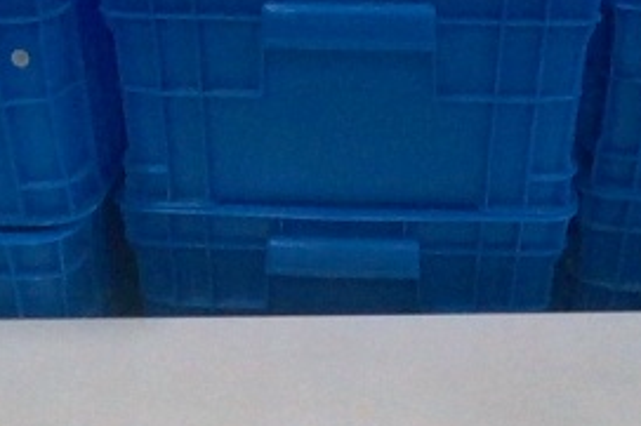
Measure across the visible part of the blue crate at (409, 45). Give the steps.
Physical size ~ 28.3 cm
Endpoints: (119, 45), (585, 45)
Size in pixels = 585 - 119 = 466 px
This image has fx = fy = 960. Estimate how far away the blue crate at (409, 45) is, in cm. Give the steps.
Distance from the camera = focal length * physical size / size in pixels = 960 * 28.3 / 466 = 58.3 cm
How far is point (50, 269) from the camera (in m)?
0.601
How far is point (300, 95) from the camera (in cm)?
59.2
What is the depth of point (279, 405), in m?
0.532
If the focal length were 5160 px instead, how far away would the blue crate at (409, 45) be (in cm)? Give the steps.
Distance from the camera = focal length * physical size / size in pixels = 5160 * 28.3 / 466 = 313.4 cm
